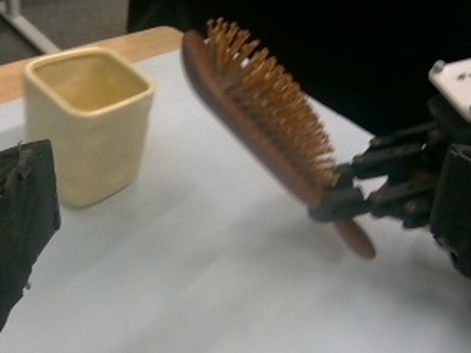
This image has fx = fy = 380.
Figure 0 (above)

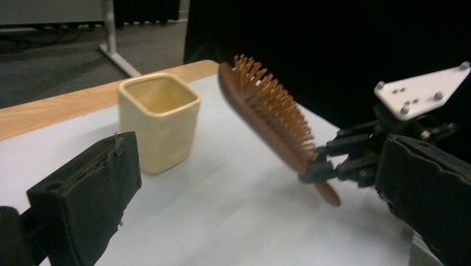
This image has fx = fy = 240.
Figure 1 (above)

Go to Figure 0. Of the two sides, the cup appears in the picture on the left.
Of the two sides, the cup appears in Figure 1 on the left.
